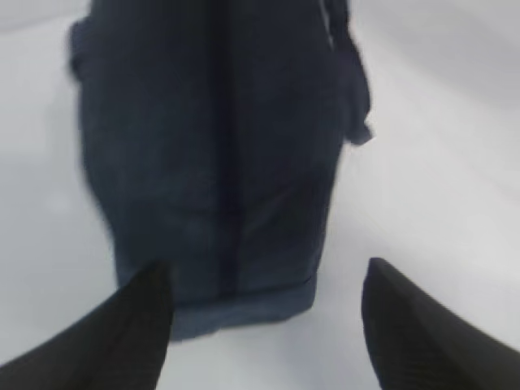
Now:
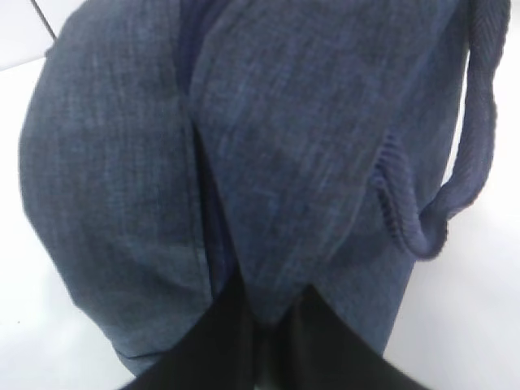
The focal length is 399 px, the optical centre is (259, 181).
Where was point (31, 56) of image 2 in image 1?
out of view
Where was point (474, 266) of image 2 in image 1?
[365, 238]
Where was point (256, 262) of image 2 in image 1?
moved
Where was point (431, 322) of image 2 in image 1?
[337, 282]
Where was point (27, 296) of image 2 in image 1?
out of view
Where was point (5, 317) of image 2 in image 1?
out of view
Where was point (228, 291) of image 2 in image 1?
on the gripper
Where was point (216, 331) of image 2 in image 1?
on the gripper
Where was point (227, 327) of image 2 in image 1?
on the gripper
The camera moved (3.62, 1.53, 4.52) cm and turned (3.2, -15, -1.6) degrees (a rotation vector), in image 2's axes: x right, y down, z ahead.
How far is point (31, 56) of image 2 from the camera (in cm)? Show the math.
Match in image 1: out of view, so can't triangulate
Depth ≈ 44.9 cm
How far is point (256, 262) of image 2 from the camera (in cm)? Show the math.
Match in image 1: it moved, so can't triangulate
Depth ≈ 9.1 cm
